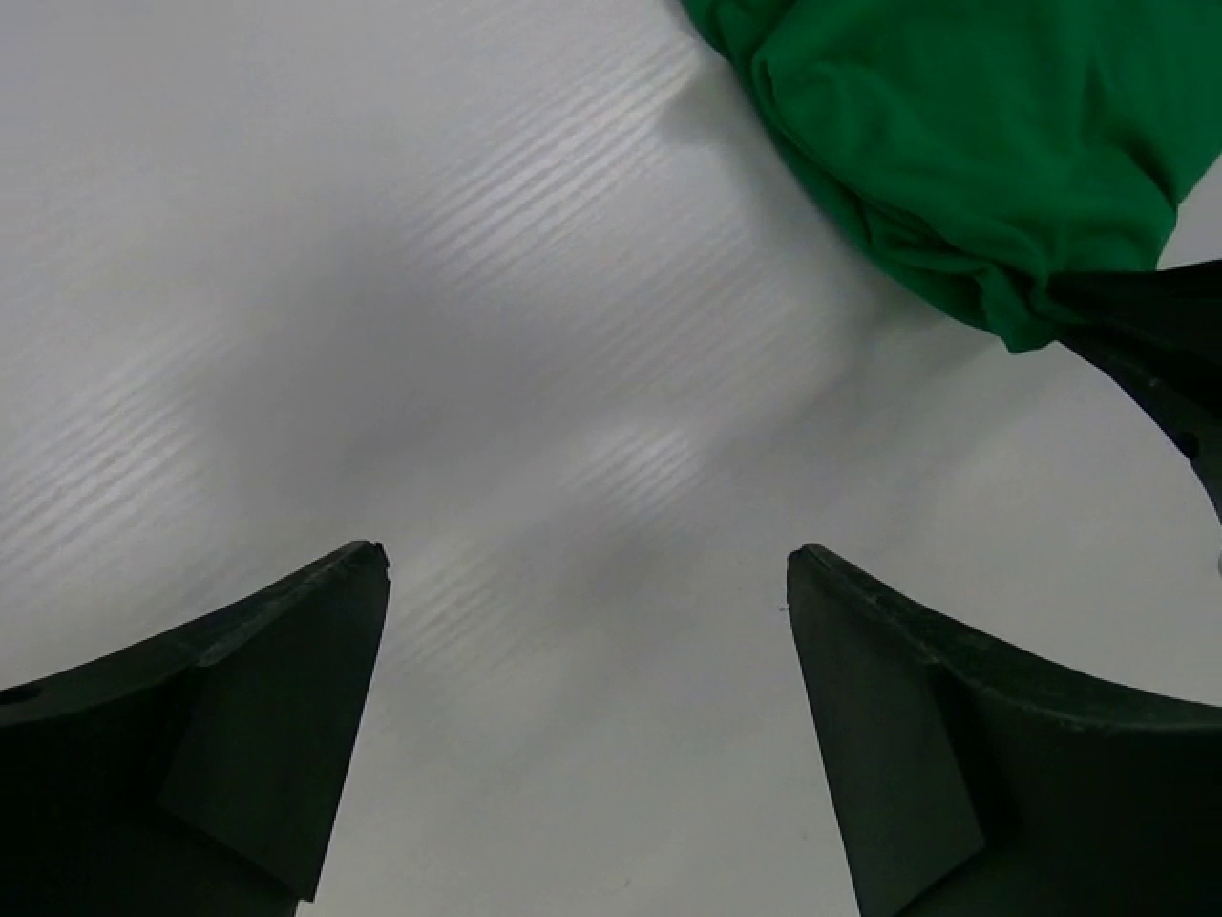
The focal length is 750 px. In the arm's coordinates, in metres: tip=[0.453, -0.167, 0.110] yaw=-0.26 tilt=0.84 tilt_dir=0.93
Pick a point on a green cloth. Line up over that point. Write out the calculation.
Green cloth: pixel (999, 144)
Going straight down, the gripper lands at: (484, 487)
Offset right in the picture ≈ 0.166 m
Offset up in the picture ≈ 0.110 m
Picture right, in the arm's axes = (cos(yaw), sin(yaw)) = (cos(-0.26), sin(-0.26)) = (0.966, -0.257)
Picture up, in the arm's axes = (-sin(yaw), cos(yaw)) = (0.257, 0.966)
Move = offset right × picture right + offset up × picture up = 0.166 × (0.966, -0.257) + 0.110 × (0.257, 0.966) = (0.189, 0.064) m
Target = tip + move = (0.453, -0.167) + (0.189, 0.064) = (0.642, -0.103) m
Distance to move = √(0.189² + 0.064²) = 0.200 m
Lined up already (within 0.02 m)? 0.200 ≥ 0.02, so no
